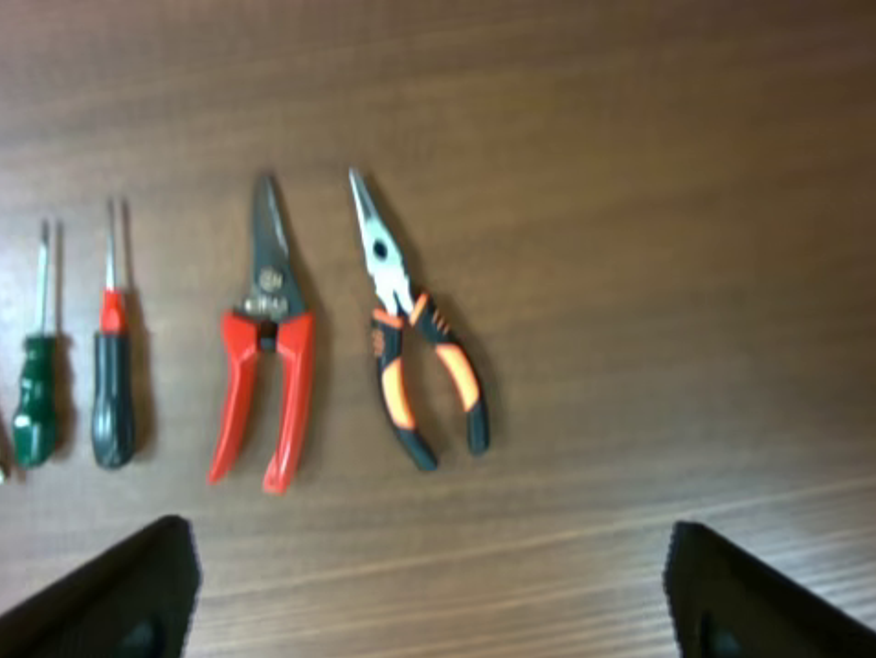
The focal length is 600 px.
how far ahead of the gripper tips is the green-handled screwdriver at (35, 419) along its axis
[mm] Answer: 202 millimeters.
Side offset from my fingertips to the green-handled screwdriver at (35, 419)? [mm] Answer: 220 millimeters to the left.
